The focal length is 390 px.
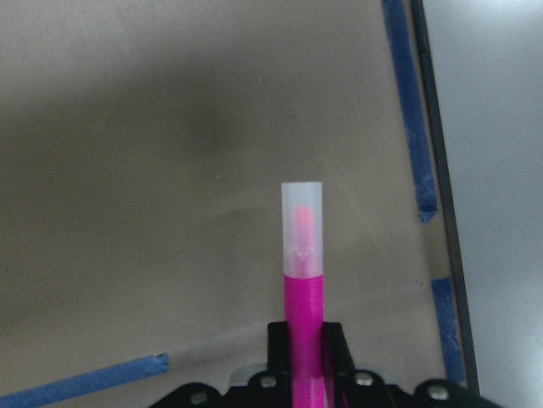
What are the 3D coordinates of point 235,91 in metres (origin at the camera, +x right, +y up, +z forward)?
(-0.016, 0.049, 0.169)

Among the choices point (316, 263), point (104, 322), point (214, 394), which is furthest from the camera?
point (104, 322)

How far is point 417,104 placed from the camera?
18.0 cm

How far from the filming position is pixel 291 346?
0.15 meters

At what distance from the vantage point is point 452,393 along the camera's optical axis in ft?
0.34

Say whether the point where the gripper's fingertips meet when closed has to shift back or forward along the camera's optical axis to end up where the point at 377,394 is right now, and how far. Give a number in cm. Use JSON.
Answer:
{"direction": "back", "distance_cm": 5.4}

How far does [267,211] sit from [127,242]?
63 millimetres

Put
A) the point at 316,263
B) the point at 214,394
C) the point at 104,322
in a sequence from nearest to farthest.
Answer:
the point at 214,394 < the point at 316,263 < the point at 104,322

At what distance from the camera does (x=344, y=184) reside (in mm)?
181

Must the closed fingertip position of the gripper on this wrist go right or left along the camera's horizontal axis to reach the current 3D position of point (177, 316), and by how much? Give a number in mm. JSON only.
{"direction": "left", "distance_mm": 57}

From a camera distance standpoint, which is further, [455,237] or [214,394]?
[455,237]

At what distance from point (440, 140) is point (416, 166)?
15 mm

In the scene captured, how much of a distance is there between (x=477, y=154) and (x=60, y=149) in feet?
0.60

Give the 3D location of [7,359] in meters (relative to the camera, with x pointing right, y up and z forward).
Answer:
(-0.119, -0.069, 0.174)

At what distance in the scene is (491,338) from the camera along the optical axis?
0.645 ft

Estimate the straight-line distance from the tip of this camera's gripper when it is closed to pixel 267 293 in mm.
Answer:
33

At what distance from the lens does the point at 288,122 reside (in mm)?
174

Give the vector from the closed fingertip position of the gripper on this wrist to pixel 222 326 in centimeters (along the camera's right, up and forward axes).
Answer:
(-3.6, 0.1, 2.4)

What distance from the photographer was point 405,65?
176 mm

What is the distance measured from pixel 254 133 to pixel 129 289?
0.293 ft

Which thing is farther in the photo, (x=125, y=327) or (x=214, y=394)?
(x=125, y=327)

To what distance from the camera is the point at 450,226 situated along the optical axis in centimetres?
18.7

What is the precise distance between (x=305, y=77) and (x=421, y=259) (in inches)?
4.03

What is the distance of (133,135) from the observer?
0.547 ft

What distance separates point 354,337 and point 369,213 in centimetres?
6.2

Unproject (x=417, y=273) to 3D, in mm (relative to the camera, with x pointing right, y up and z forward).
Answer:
(70, -33, 192)
